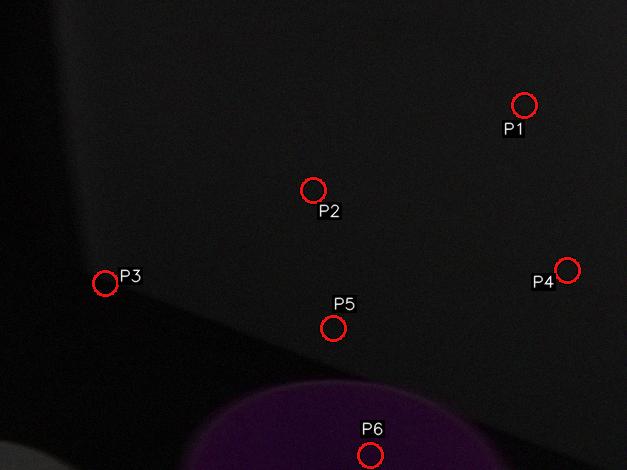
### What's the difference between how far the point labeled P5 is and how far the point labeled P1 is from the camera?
0.177 meters

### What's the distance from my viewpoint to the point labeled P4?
0.737 meters

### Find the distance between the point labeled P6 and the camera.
0.165 meters

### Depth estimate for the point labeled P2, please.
0.850 meters

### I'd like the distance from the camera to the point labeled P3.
0.593 meters

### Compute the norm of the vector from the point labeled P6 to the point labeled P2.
0.690 meters

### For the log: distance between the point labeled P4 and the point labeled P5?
0.249 meters

